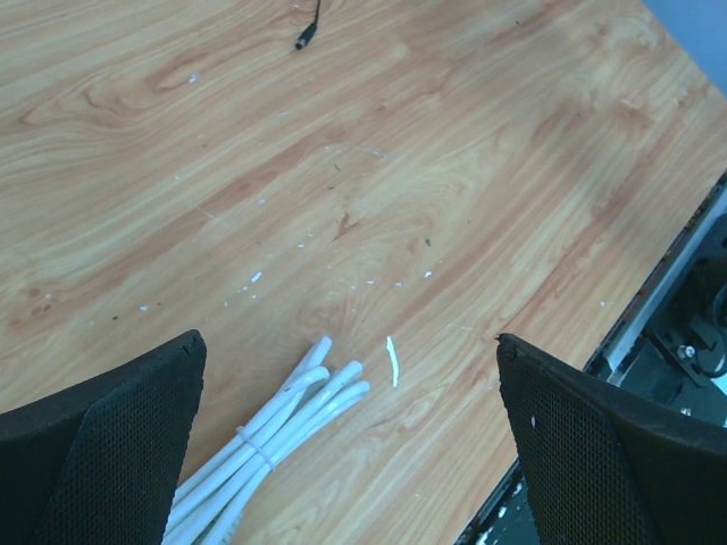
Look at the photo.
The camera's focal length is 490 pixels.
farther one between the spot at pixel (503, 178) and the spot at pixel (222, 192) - The spot at pixel (503, 178)
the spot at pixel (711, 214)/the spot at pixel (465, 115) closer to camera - The spot at pixel (465, 115)
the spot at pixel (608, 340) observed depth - 0.41 metres
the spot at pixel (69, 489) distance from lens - 0.08 metres
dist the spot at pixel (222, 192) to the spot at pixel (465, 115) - 0.22 metres
